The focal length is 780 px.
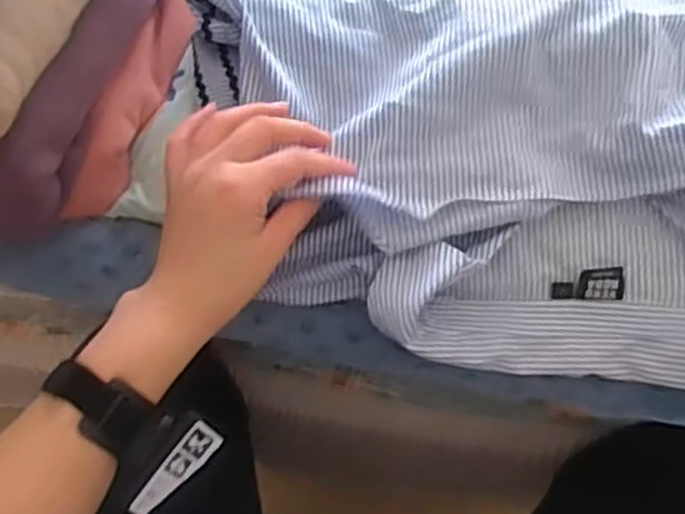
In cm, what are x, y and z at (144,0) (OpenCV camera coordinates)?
(-13.8, -17.8, 53.4)

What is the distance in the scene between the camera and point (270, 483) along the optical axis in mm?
911

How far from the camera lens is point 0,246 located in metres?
0.534

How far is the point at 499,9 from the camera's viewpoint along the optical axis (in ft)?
1.676

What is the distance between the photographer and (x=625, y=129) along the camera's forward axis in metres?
0.481

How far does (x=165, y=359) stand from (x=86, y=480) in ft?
0.249

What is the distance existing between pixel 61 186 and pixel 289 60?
0.561 ft

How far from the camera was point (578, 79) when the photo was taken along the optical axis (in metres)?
0.494

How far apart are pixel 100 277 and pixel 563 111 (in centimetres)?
32.7

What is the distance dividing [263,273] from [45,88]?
0.556ft

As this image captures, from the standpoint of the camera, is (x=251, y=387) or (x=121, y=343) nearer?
(x=121, y=343)

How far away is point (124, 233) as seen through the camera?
54.5 cm

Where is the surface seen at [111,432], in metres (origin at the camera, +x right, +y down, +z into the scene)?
(-0.126, 0.095, 0.425)

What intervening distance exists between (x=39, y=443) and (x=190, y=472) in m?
0.091

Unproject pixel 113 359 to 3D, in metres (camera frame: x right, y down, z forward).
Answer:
(-0.126, 0.056, 0.427)

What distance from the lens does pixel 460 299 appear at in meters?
0.505

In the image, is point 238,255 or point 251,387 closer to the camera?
point 238,255

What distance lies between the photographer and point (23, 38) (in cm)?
42.6

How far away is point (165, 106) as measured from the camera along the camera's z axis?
556 mm

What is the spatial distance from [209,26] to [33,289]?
229 mm
